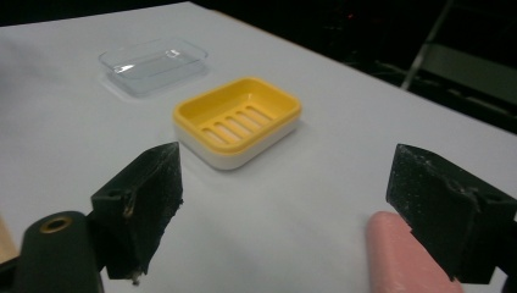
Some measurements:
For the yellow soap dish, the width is 13.5cm.
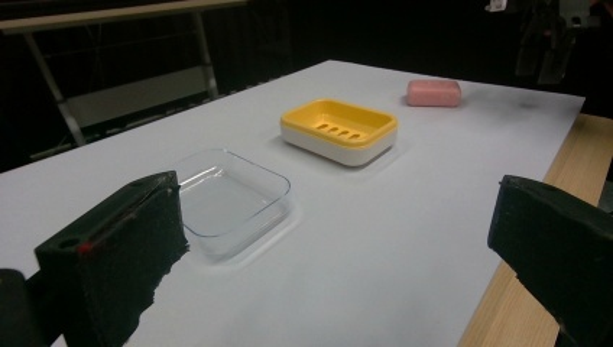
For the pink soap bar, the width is 4.2cm.
